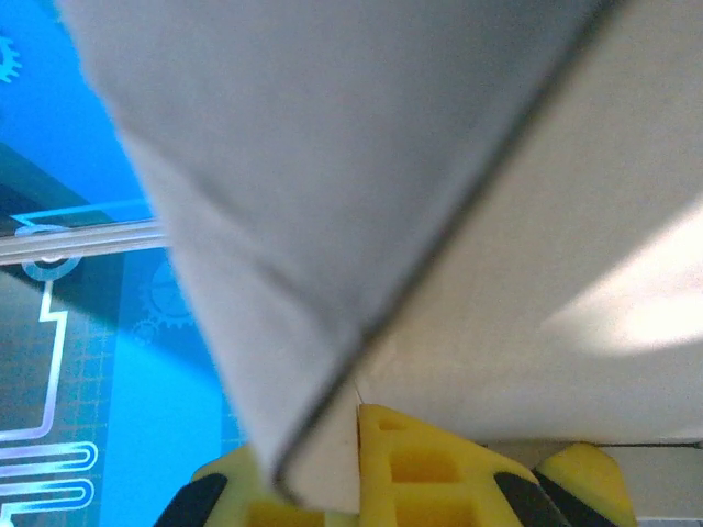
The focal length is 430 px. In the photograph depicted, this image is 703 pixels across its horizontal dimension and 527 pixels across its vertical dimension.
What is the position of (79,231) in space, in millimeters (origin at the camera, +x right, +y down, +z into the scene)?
(-492, -66, 766)

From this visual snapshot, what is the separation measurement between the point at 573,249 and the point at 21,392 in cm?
89.8

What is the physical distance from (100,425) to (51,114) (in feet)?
1.565

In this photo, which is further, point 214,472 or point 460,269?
point 460,269

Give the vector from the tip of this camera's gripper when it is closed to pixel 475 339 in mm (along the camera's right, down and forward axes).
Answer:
(32, -15, 25)

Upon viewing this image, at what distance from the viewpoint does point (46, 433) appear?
2.280ft

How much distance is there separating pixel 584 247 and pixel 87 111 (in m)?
0.574

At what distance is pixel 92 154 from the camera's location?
1.904 feet

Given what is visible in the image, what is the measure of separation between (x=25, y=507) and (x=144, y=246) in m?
0.446

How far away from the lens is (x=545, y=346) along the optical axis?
123 millimetres

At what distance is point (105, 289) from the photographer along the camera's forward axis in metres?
0.763

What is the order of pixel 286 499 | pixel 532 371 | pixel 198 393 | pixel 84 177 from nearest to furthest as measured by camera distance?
pixel 286 499, pixel 532 371, pixel 84 177, pixel 198 393

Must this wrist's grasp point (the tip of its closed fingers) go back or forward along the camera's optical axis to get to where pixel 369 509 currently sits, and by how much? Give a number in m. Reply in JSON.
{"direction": "back", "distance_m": 0.038}

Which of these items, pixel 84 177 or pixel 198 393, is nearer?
pixel 84 177

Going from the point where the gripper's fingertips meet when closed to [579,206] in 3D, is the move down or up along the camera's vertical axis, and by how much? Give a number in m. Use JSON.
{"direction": "up", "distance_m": 0.049}

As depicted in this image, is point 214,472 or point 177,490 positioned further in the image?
point 177,490

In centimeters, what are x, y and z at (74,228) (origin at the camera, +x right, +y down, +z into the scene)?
(-50.3, -7.0, 76.8)

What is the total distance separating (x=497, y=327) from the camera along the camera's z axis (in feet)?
0.383

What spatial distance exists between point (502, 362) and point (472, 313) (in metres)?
0.023

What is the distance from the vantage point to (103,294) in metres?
0.760

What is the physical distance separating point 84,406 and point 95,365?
68 mm

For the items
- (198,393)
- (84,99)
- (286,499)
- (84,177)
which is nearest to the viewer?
(286,499)

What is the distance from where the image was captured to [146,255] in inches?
30.49

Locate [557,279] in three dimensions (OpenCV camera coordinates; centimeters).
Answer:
(5.3, 0.3, 11.0)

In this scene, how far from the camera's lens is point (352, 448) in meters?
0.071

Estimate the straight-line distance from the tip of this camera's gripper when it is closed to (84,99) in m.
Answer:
0.550

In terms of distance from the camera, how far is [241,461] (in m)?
0.067
